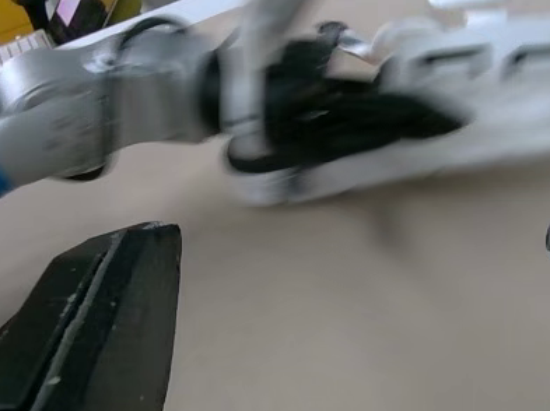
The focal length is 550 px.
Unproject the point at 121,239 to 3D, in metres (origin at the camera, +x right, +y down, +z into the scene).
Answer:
(-0.022, 0.005, 0.081)

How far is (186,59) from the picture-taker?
0.936 ft

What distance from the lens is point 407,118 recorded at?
0.869 ft

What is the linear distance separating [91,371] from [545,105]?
264 mm

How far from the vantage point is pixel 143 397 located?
0.076 m

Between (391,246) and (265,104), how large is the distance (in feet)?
0.322

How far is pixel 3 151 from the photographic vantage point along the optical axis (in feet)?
0.890

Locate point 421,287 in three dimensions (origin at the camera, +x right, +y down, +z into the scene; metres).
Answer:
(0.070, 0.039, 0.257)

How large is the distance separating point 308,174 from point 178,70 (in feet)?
0.293

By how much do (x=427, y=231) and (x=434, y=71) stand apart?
83 mm

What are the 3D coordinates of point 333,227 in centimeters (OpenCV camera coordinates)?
(3.2, 1.2, 30.5)

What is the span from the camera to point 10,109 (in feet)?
0.870

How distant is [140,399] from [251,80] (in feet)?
0.719

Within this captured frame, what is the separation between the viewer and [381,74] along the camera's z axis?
285mm

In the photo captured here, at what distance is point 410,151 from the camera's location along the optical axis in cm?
28.6

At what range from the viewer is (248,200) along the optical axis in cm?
33.1

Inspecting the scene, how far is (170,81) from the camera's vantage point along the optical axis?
28.2 centimetres

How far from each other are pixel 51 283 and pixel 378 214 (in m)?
0.247
